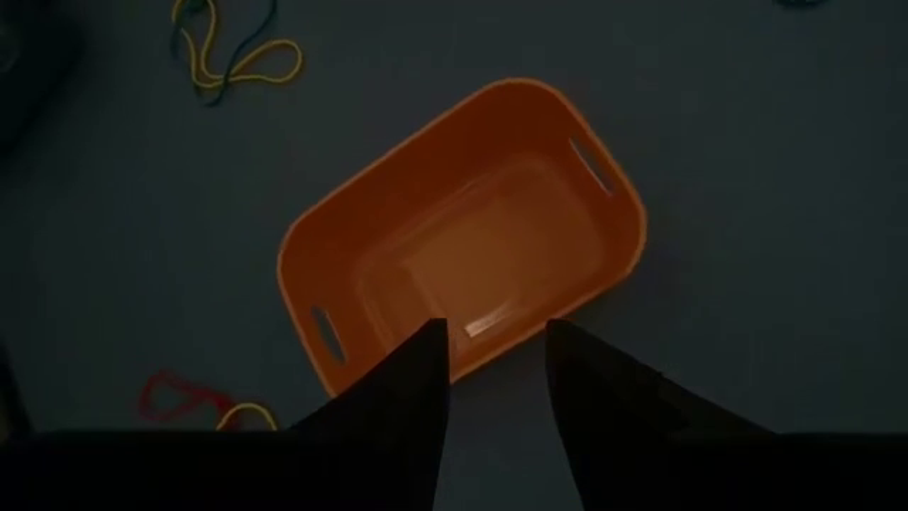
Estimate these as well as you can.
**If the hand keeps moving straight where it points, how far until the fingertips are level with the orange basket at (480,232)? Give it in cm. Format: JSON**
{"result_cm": 15}

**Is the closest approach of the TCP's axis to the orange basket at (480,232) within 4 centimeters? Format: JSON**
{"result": true}

